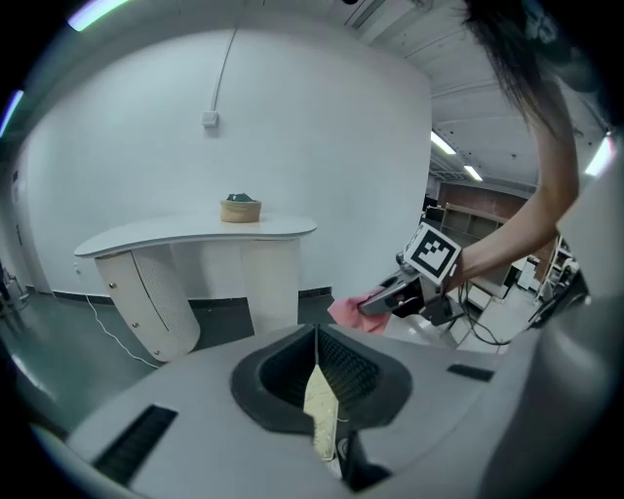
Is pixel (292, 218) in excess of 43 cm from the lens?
Yes

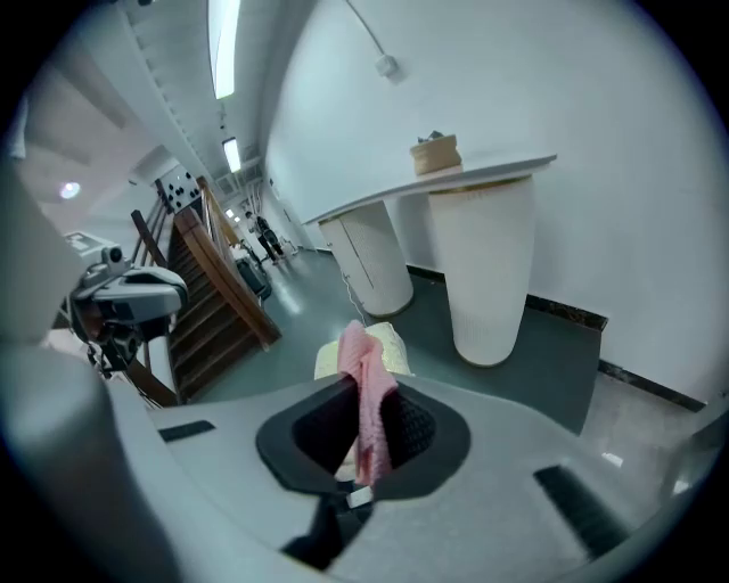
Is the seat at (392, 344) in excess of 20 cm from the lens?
Yes

